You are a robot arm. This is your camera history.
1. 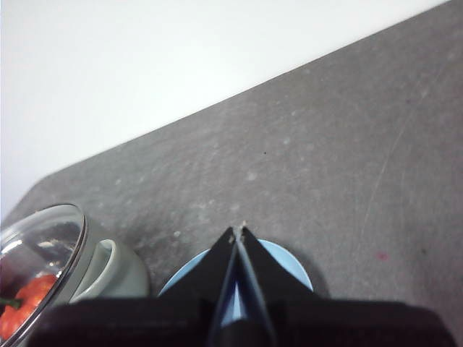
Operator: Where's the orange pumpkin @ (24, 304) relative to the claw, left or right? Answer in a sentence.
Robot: The lateral correction needed for the orange pumpkin @ (24, 304) is to the left.
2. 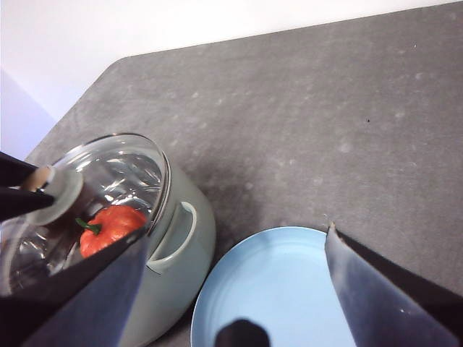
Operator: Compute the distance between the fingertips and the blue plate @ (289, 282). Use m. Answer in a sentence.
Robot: The separation between the fingertips and the blue plate @ (289, 282) measures 0.258 m.
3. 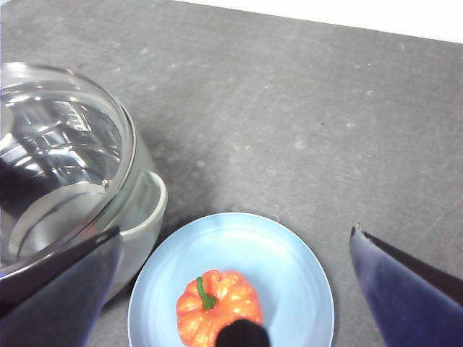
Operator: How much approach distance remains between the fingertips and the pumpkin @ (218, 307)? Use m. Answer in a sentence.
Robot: Only counting the approach direction, the pumpkin @ (218, 307) is forward of the fingertip plane by 0.109 m.
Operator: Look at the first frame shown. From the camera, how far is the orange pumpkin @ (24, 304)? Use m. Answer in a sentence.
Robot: The depth at the orange pumpkin @ (24, 304) is 0.363 m.
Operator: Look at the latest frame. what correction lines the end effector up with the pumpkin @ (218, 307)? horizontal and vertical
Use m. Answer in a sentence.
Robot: The in-plane displacement between the gripper axis and the pumpkin @ (218, 307) amounts to 0.016 m left and 0.142 m down.
